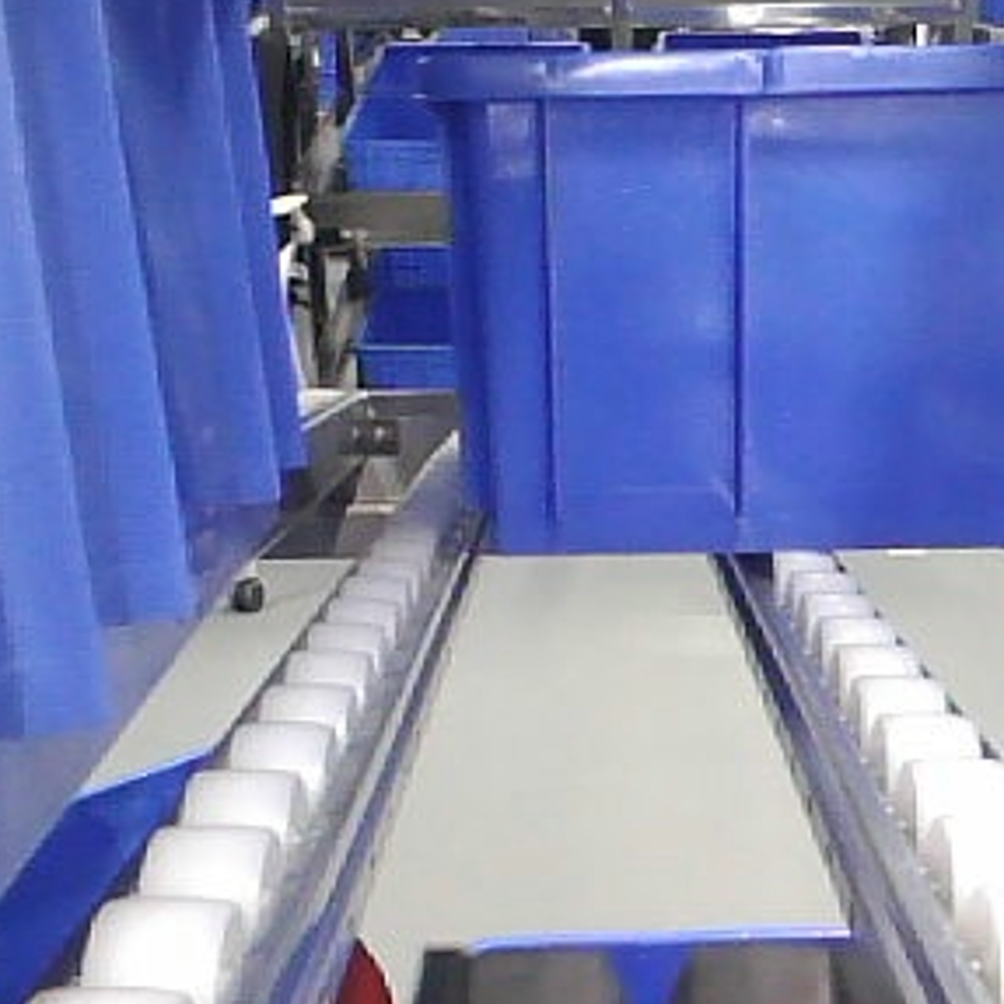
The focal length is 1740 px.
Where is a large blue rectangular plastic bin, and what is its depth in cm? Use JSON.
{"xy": [977, 292], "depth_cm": 60.1}
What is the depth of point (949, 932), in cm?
34.4
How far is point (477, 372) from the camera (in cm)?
62.0
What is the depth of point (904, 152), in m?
0.589
